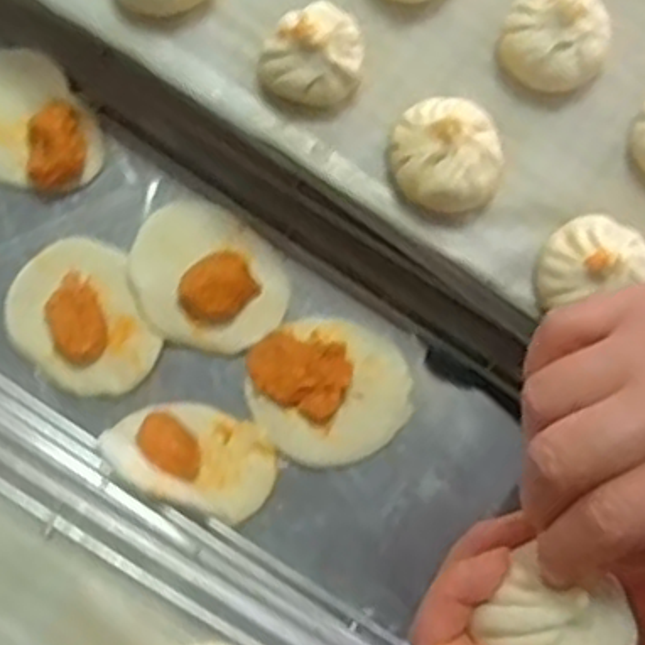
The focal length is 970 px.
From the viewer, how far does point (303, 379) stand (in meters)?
0.58

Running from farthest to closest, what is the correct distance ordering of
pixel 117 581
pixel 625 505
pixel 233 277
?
pixel 233 277 → pixel 117 581 → pixel 625 505

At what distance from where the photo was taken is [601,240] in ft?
1.62

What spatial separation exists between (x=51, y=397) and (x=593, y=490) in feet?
1.27

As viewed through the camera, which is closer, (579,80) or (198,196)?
(579,80)

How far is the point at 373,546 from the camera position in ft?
1.94

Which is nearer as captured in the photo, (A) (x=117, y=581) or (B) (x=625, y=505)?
(B) (x=625, y=505)

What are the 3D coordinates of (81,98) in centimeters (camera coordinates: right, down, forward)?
(-15.2, -14.1, 60.1)

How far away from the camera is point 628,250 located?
49.5 cm

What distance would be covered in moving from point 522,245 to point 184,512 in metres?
0.24

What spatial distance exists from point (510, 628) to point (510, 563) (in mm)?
22

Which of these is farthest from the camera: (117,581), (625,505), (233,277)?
(233,277)

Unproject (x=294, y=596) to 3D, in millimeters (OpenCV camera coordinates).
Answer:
(-16, 152, 552)

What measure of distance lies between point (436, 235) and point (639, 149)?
0.12m

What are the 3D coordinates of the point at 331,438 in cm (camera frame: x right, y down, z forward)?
(0.5, 6.9, 59.2)

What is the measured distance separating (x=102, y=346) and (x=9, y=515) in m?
0.12

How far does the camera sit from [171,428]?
0.59m

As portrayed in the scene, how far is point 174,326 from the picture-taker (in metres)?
0.59

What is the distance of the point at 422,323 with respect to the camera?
595mm

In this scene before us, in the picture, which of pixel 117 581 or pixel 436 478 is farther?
pixel 436 478

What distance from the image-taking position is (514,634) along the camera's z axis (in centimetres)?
33.5

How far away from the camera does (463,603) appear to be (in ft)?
1.14
